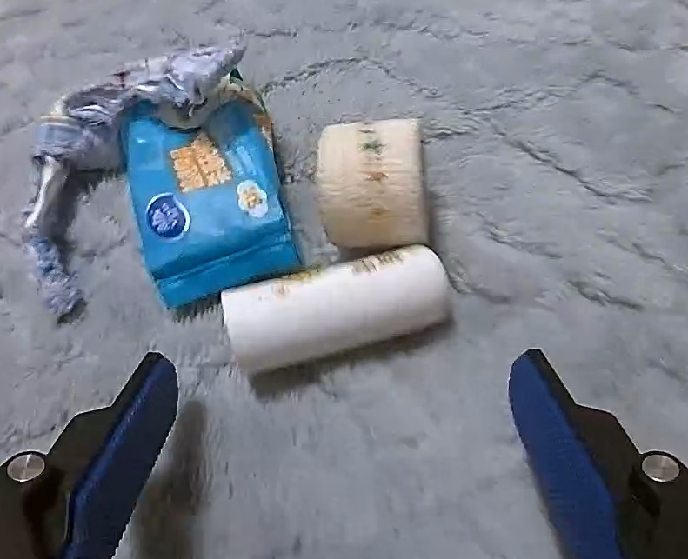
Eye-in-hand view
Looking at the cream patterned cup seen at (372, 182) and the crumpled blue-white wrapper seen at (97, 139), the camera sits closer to the cream patterned cup.
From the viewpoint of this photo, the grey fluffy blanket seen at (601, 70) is 183 millimetres away.
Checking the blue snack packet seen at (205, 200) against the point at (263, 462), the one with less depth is the point at (263, 462).
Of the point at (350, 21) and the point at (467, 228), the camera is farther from the point at (350, 21).
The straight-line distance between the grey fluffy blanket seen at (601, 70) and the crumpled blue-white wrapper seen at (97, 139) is 194 millimetres.
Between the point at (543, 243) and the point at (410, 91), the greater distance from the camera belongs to the point at (410, 91).
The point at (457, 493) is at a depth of 107 millimetres.
